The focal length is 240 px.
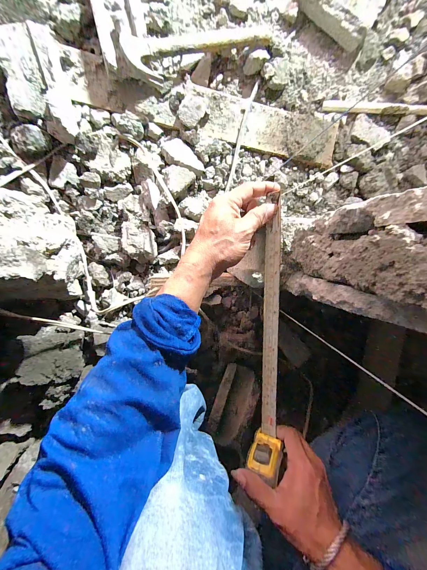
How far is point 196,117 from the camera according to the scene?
511mm

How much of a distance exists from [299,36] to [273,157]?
0.285 meters

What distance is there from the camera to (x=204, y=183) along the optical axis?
558 millimetres

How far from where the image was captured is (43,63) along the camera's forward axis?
44.2 cm

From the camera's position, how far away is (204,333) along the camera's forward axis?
0.580 metres

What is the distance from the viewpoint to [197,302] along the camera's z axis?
0.847 feet

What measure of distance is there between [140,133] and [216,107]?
0.185m

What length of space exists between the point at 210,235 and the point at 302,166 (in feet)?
1.543

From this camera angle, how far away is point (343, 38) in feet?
1.796

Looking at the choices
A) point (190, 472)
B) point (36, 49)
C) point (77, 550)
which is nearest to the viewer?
point (77, 550)

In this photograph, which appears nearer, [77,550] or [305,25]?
[77,550]

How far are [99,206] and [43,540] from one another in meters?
0.538

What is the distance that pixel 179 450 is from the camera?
232mm

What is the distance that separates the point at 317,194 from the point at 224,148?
0.856 ft

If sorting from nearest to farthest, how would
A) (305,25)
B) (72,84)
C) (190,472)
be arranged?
(190,472)
(72,84)
(305,25)

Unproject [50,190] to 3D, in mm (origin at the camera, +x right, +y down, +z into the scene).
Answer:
(-352, -205, 510)

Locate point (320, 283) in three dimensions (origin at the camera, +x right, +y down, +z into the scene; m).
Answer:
(0.109, -0.001, 0.241)

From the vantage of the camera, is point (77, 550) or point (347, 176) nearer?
point (77, 550)

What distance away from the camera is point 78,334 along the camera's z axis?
18.48 inches

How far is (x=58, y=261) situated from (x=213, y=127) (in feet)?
1.452

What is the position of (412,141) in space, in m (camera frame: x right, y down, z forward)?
(0.517, -0.373, 0.613)

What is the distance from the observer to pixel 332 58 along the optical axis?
0.576 metres

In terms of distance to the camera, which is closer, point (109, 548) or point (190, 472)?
point (109, 548)
